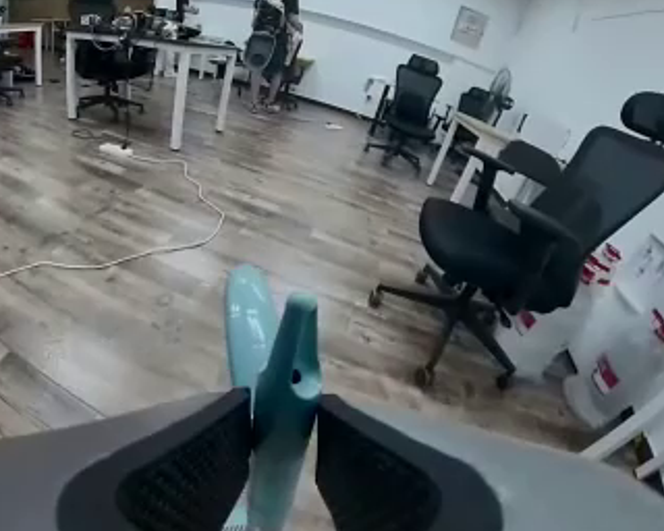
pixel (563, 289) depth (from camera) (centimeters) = 90
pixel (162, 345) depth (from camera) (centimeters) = 86
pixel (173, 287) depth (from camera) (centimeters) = 105
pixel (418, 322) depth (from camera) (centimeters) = 134
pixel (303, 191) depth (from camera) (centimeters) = 202
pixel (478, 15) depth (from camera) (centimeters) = 357
